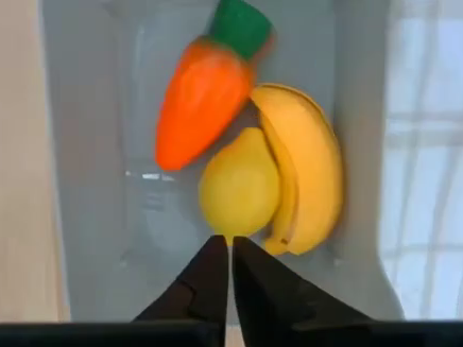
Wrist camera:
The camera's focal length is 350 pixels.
Query: In a top-bottom mirrored copy of this photo, which side shows the banana, left or right?
A. right
B. left
Result: A. right
Query: If the banana were knocked straight sideways toward the closer of the photo's left and right edges, which edge would it head for, right or left?
A. right
B. left
Result: A. right
